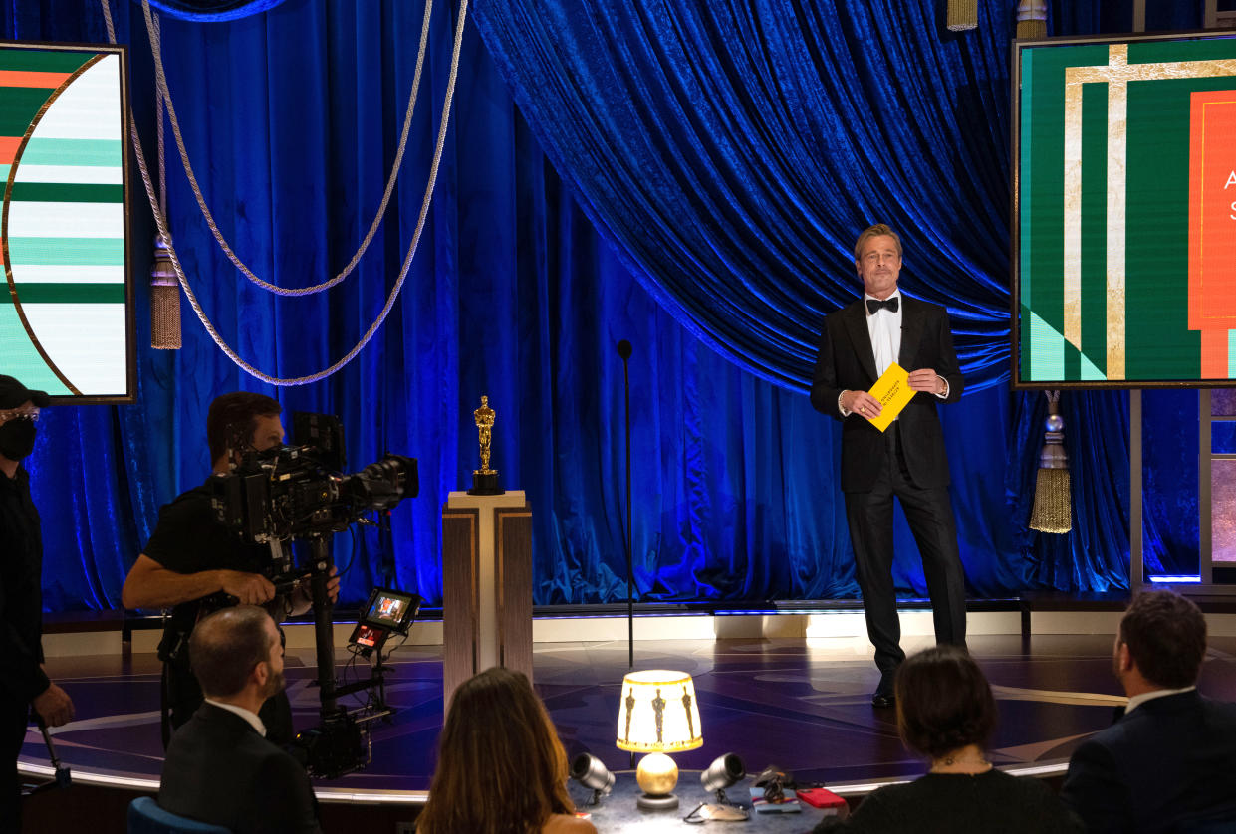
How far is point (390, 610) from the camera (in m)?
4.375
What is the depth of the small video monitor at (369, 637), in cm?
434.0
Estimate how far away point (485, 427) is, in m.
4.109
